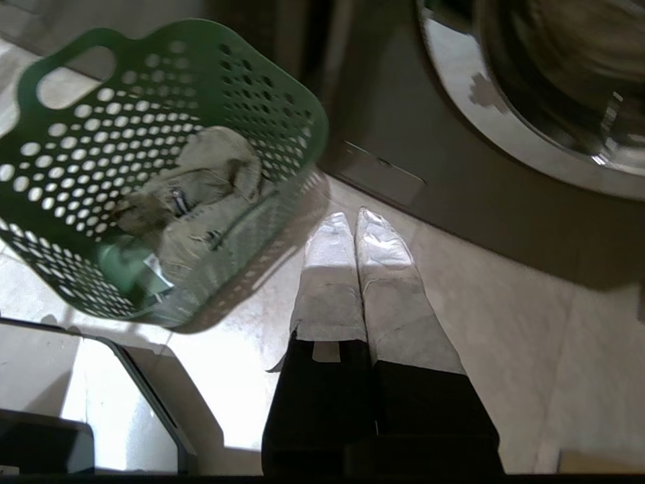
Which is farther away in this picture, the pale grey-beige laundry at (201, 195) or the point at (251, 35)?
The pale grey-beige laundry at (201, 195).
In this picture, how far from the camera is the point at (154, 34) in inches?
21.9 inches.
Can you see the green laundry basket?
Yep.
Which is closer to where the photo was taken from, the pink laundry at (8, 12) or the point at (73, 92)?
I don't see any pink laundry in this image.
